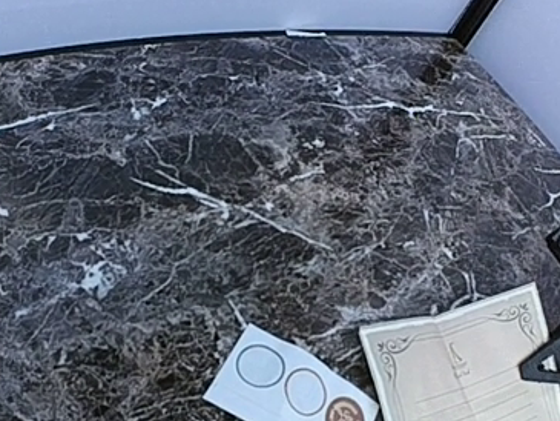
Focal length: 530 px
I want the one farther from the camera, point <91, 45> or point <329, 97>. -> point <329, 97>
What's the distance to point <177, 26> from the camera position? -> 556mm
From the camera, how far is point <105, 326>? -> 320mm
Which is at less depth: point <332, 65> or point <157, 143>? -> point <157, 143>
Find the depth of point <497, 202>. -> 578mm
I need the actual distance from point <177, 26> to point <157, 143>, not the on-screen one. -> 193mm
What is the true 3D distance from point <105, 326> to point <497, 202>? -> 455mm
